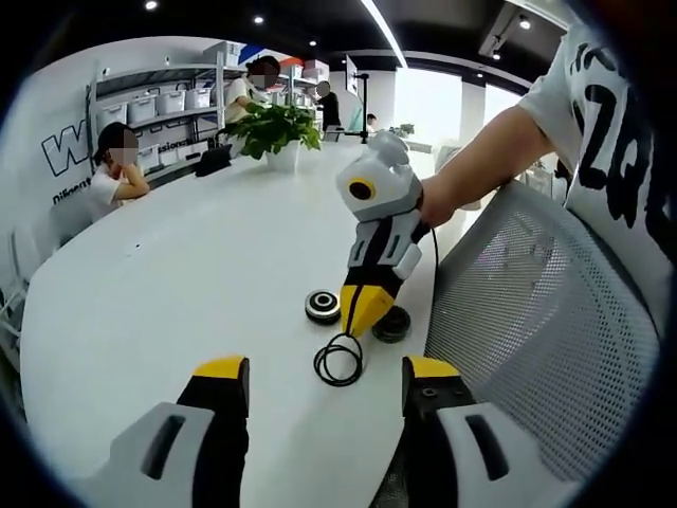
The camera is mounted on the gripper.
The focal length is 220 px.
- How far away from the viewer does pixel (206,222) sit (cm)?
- 46.9 centimeters
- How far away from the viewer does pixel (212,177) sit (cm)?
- 87.4 centimeters
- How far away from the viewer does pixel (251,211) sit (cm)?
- 51.3 centimeters
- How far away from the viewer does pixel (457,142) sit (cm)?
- 381.4 centimeters
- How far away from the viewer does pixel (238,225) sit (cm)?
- 44.9 centimeters
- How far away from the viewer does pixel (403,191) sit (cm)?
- 19.8 centimeters
